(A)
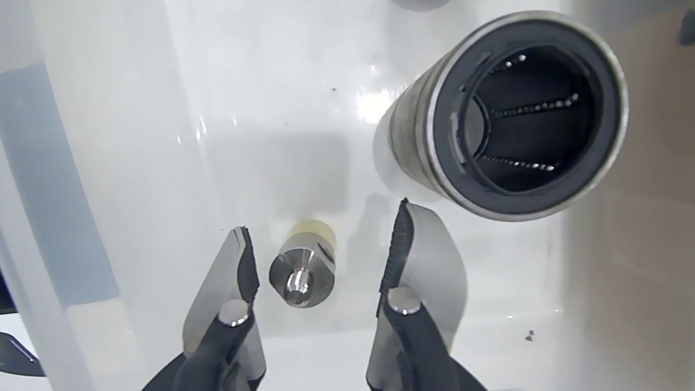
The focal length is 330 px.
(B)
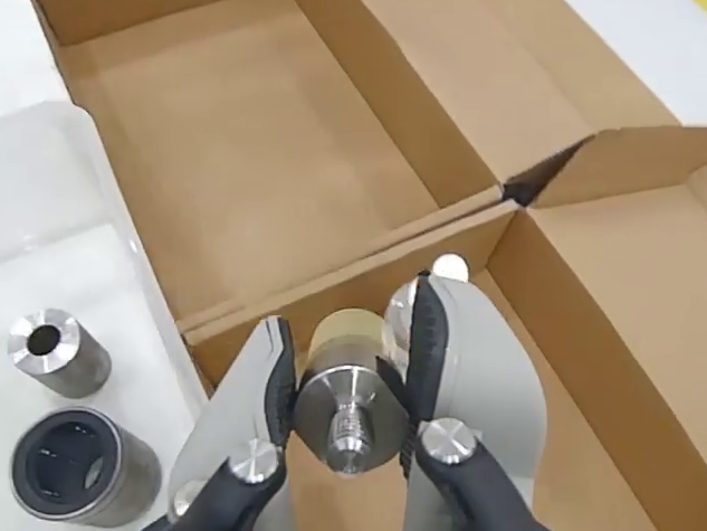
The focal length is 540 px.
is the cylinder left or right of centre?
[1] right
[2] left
2

